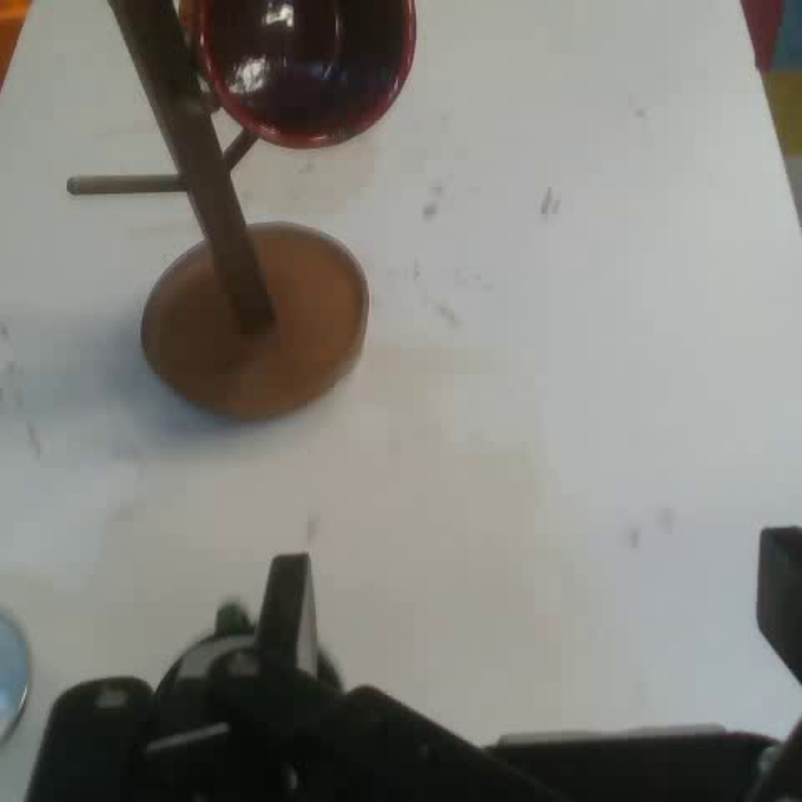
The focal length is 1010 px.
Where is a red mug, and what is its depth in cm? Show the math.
Location: (304, 71)
Edges: (206, 74), (406, 74)
Apparent size = 406 - 206 = 200 px
Actual size: about 9.0 cm
Distance from the camera = focal length * actual size / apparent size = 1010 * 9.0 / 200 = 45.5 cm
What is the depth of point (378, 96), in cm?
45.9
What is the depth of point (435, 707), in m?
0.517
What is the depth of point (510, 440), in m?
0.593
